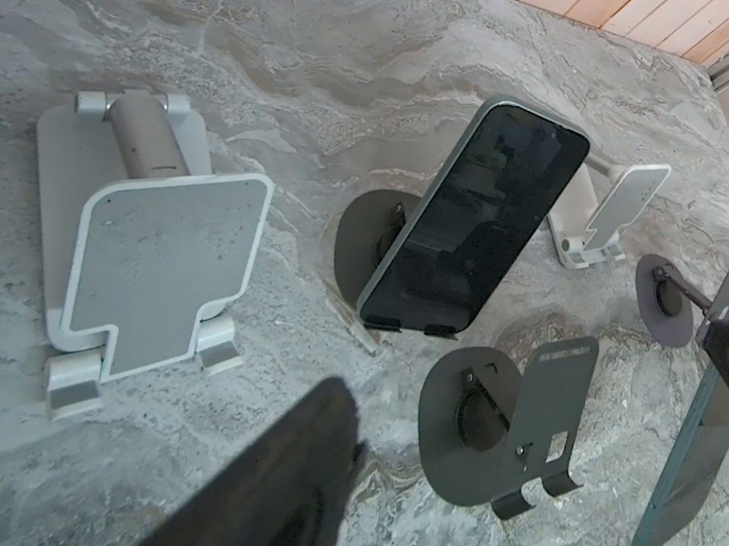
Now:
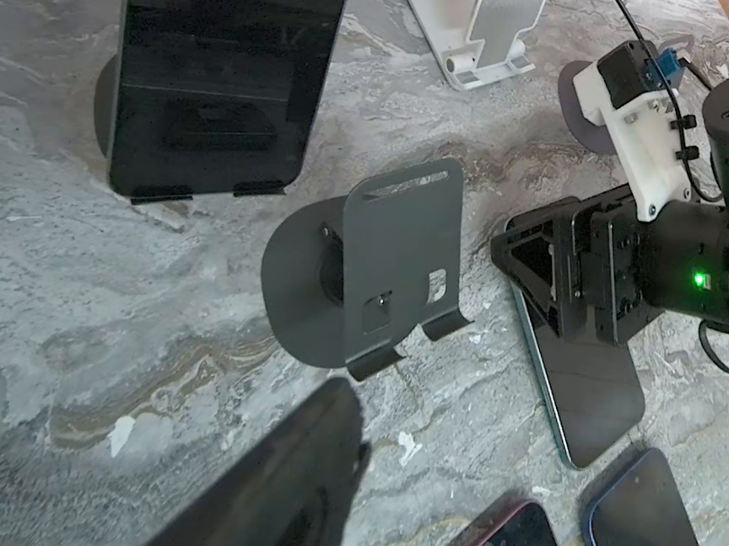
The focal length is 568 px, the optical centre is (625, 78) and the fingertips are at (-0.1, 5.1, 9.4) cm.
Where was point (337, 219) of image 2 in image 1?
[490, 370]
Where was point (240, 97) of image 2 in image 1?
[465, 260]
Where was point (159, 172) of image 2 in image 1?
[389, 306]
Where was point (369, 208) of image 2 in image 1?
[537, 368]
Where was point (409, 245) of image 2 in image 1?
[555, 405]
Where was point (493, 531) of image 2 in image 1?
out of view
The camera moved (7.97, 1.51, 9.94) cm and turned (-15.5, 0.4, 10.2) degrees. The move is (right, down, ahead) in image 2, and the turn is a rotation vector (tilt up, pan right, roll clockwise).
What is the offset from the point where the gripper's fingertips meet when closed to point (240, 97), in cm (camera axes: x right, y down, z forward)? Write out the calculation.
In image 1: (465, 260)
Lens distortion: small
Without the rotation = (465, 260) rotated by (15.5, -0.4, -10.2) degrees = (489, 125)
Shift in x = 489 - 240 = 249 px
Pixels from centre = 489 - 625 = -136 px
Depth = (focal length * move right - pixels from centre * move ahead) / shift = (568 * 7.97 - (-136) * 9.94) / 249 = (4526.96 - (-1351.84)) / 249 = 5878.8 / 249 = 23.6 cm
Right of the camera = (x - centre x) * depth / focal length = (240 - 625) * 23.6 / 568 = -16.0 cm
Down from the camera = (y - centre y) * depth / focal length = (97 - 78) * 23.6 / 568 = 0.8 cm
Offset = (right, down, depth) - fingertips = (-16.0, 0.8, 23.6) - (-0.1, 5.1, 9.4) = (-15.9, -4.3, 14.2) cm
Between the fingers? no
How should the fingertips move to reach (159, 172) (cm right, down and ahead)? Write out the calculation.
In image 1: (389, 306)
Lens distortion: small
Without the rotation = (389, 306) rotated by (15.5, -0.4, -10.2) degrees = (430, 177)
Shift in x = 430 - 159 = 271 px
Pixels from centre = 430 - 625 = -195 px
Depth = (focal length * move right - pixels from centre * move ahead) / shift = (568 * 7.97 - (-195) * 9.94) / 271 = (4526.96 - (-1938.3)) / 271 = 6465.26 / 271 = 23.9 cm
Right of the camera ~ -19.6 cm
Down from the camera ~ 3.6 cm
Offset = (right, down, depth) - fingertips = (-19.6, 3.6, 23.9) - (-0.1, 5.1, 9.4) = (-19.5, -1.5, 14.5) cm
Between the fingers? no
